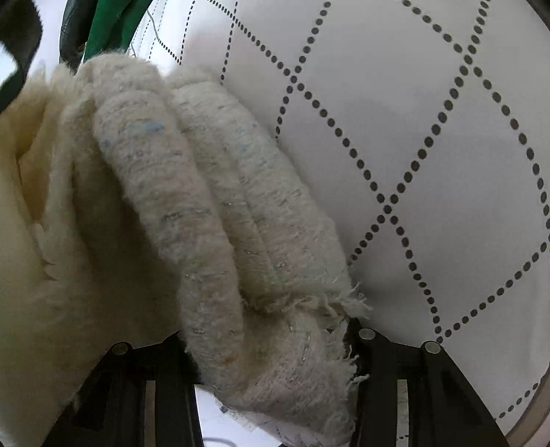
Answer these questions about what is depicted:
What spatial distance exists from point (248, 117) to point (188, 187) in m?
0.043

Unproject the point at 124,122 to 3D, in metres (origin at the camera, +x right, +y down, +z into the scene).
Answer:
(-0.056, -0.038, 0.064)

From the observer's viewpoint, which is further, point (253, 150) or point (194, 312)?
point (253, 150)

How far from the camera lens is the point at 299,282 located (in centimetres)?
7.8

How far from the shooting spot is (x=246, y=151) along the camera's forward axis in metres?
0.085

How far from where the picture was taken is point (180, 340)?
0.238 feet

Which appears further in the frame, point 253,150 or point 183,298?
point 253,150

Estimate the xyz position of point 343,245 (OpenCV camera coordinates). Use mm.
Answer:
(26, 8, 83)

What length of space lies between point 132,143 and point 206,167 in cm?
3.1

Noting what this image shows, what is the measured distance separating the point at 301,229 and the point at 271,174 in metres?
0.023

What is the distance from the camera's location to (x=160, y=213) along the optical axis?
0.063 m

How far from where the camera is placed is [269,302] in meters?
0.075

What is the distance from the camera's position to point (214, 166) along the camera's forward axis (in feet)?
0.273

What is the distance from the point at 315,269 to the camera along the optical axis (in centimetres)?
7.9

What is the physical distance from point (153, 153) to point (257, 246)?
49 millimetres

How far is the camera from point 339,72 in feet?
0.190

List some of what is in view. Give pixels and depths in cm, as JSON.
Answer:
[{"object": "quilted bed", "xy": [442, 129], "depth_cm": 4.6}]
